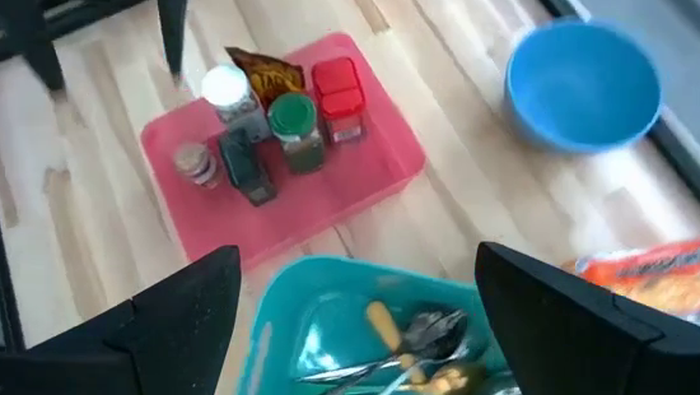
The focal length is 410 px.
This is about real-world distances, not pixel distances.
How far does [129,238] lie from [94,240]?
4.2cm

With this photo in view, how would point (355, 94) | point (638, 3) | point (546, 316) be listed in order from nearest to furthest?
1. point (546, 316)
2. point (355, 94)
3. point (638, 3)

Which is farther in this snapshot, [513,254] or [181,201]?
[181,201]

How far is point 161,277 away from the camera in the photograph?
45.1 centimetres

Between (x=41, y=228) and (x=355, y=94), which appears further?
(x=41, y=228)

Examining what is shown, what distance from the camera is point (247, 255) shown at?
45.4 centimetres

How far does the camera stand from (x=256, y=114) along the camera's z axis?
423 mm

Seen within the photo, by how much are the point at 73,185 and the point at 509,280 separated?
542 millimetres

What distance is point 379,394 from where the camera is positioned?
0.397 m

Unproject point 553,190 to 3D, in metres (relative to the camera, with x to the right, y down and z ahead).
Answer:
(0.223, -0.008, 0.467)

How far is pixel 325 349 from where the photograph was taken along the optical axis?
42.1 centimetres

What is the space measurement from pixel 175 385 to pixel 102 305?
45.7cm

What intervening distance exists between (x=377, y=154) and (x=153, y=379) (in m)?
0.434

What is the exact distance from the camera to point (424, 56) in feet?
1.704

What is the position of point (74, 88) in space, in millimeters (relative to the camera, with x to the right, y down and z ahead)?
(-365, -144, 525)

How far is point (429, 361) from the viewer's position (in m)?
0.399

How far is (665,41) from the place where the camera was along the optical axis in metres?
1.535
